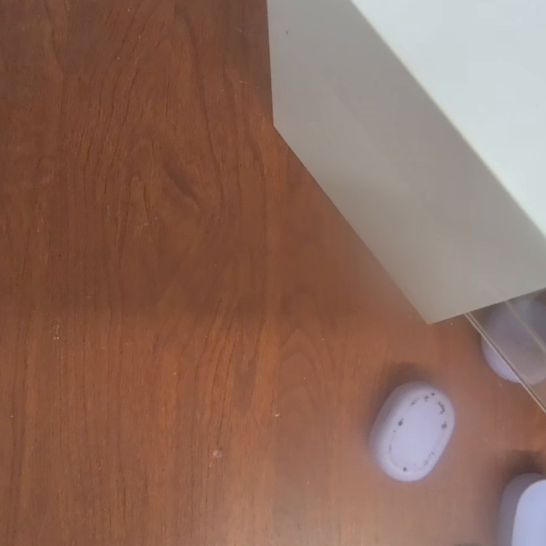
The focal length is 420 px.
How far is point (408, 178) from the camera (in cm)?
18.6
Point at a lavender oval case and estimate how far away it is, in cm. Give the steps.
Pixel: (416, 421)
Edge pixels: (389, 476), (433, 387)
Span in pixels = sqrt((433 - 389)^2 + (476 - 387)^2) = 99 px
Actual span: about 5.6 cm
Distance from the camera = focal length * actual span / span in pixels = 420 * 5.6 / 99 = 23.8 cm
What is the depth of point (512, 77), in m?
0.14
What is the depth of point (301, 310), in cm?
28.0
